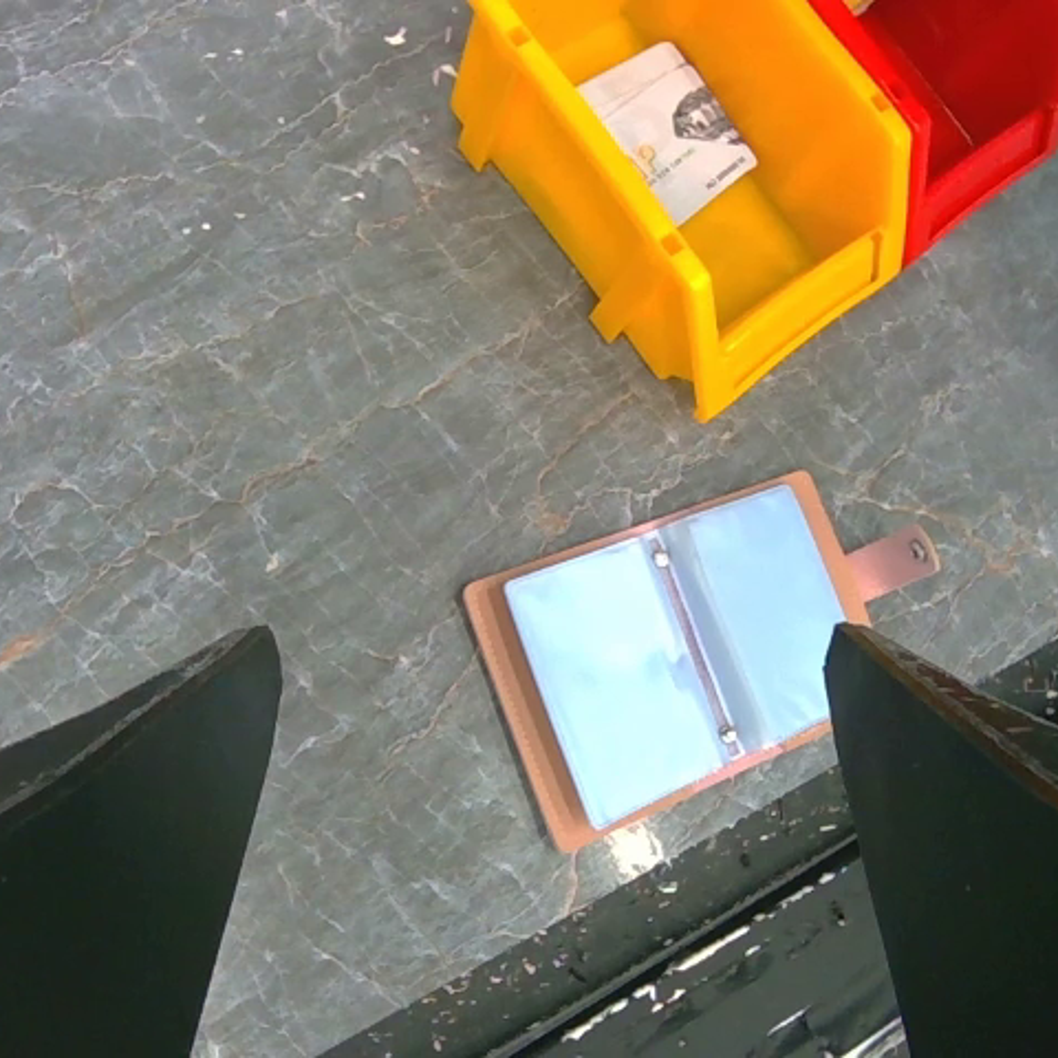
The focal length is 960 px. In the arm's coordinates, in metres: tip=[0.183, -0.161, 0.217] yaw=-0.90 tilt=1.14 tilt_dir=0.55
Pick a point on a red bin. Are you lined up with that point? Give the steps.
Red bin: pixel (973, 60)
Where the gripper would land if lowered vertically: (408, 716)
Offset right in the image: about 0.247 m
Offset up in the image: about 0.305 m
Image right, in the arm's axes = (cos(yaw), sin(yaw)) = (cos(-0.90), sin(-0.90)) = (0.622, -0.783)
Image up, in the arm's axes = (-sin(yaw), cos(yaw)) = (0.783, 0.622)
Move = offset right * image right + offset up * image up = 0.247 * (0.622, -0.783) + 0.305 * (0.783, 0.622) = (0.392, -0.004) m
New position = tip + move = (0.183, -0.161) + (0.392, -0.004) = (0.575, -0.165) m
Distance to move = sqrt(0.392^2 + (-0.004)^2) = 0.392 m
Lined up (within 0.02 m)? 0.392 >= 0.02, so no
